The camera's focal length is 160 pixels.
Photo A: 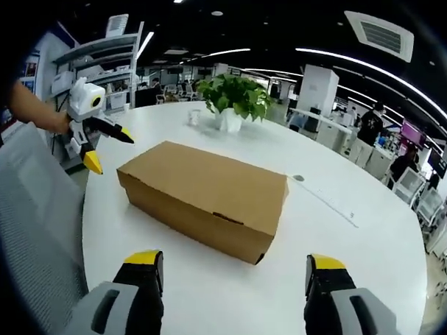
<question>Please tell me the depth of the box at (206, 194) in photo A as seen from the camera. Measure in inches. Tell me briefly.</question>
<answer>8.5 inches.</answer>
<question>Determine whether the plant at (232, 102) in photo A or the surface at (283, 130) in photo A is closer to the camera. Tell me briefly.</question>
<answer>That would be the plant at (232, 102) in photo A.</answer>
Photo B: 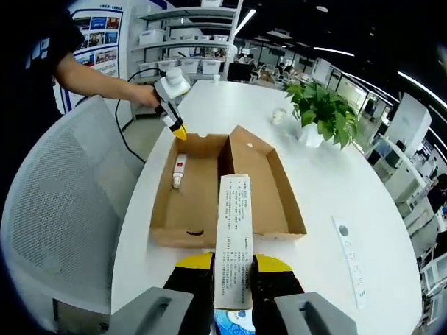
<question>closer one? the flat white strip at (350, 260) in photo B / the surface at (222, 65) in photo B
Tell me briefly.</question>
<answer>the flat white strip at (350, 260) in photo B</answer>
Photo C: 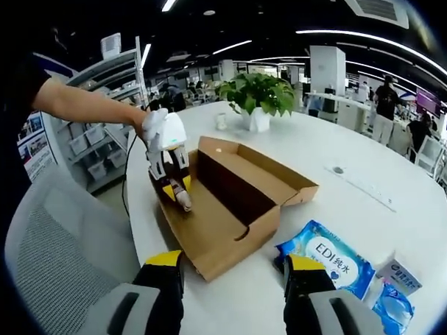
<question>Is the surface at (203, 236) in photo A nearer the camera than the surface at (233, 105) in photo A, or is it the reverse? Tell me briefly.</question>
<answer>the surface at (203, 236) in photo A</answer>
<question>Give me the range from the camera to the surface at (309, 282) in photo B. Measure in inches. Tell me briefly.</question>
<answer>About 9.1 inches from the camera.</answer>
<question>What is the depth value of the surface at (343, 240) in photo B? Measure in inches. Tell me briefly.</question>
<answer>Somewhere near 12.2 inches.</answer>
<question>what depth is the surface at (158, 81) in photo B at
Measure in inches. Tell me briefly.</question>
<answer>Close to 12.6 inches.</answer>
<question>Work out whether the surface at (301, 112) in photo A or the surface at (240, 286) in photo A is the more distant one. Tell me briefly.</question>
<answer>The surface at (301, 112) in photo A lies farther out.</answer>
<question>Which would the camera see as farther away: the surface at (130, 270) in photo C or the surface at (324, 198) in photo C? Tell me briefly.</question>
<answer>The surface at (324, 198) in photo C, by depth.</answer>
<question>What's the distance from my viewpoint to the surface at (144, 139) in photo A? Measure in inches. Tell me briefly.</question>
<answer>Around 24.4 inches.</answer>
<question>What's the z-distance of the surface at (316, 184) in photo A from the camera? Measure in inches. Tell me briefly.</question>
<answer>It's 17.2 inches away.</answer>
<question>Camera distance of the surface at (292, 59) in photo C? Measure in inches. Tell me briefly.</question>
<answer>It's roughly 181.0 inches from the lens.</answer>
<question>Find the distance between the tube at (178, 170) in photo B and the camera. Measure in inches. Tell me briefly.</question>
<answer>It's about 15.7 inches away.</answer>
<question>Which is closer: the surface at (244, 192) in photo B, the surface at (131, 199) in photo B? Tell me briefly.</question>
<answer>the surface at (244, 192) in photo B</answer>
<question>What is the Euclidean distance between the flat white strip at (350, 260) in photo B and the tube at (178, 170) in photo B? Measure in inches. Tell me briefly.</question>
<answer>21.1 inches or so.</answer>
